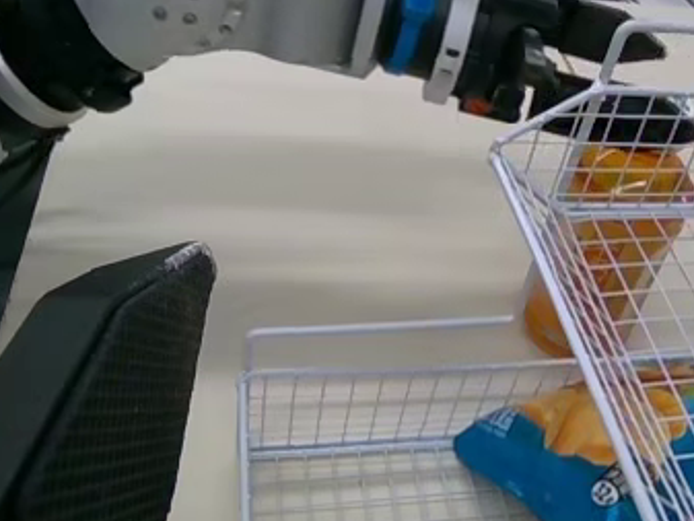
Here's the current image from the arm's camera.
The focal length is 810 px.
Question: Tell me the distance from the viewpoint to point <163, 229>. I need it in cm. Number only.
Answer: 48.4

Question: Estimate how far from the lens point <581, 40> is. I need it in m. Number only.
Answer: 0.356

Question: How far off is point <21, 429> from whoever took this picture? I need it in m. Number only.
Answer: 0.064

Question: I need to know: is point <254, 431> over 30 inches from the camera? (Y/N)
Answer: N.

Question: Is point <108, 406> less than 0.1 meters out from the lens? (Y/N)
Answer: Y.

